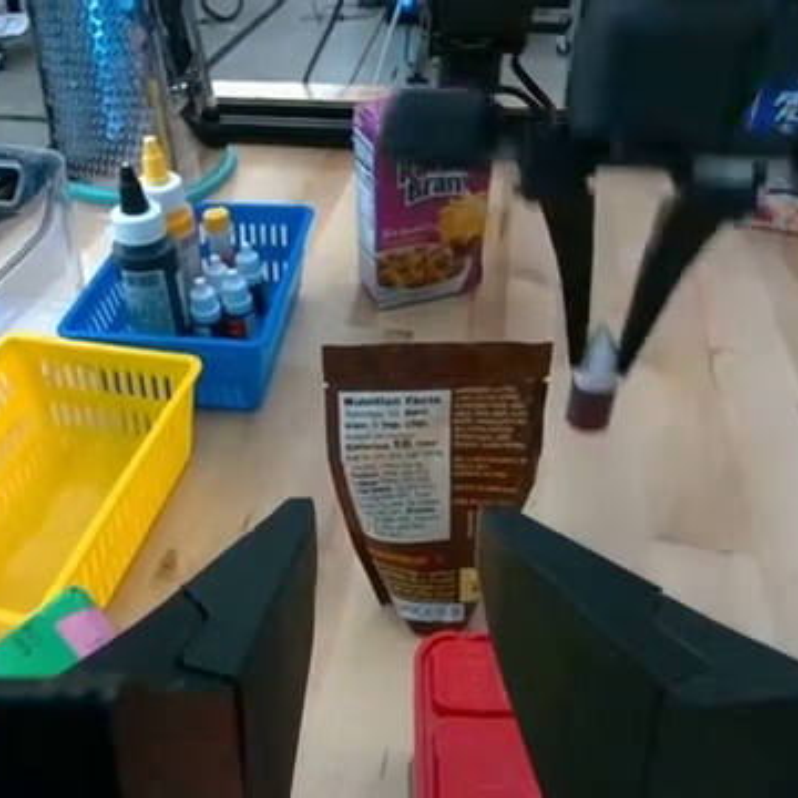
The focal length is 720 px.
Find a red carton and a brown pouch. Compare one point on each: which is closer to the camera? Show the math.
Red carton: at (422, 207), depth ≈ 43.0 cm
Brown pouch: at (431, 402), depth ≈ 25.5 cm
Depths: 25.5 < 43.0
Closer: brown pouch
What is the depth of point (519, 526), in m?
0.096
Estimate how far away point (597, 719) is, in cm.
6.9
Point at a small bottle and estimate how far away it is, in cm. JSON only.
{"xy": [240, 318], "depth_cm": 43.1}
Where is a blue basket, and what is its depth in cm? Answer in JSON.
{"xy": [269, 224], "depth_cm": 46.8}
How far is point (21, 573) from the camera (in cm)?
32.4
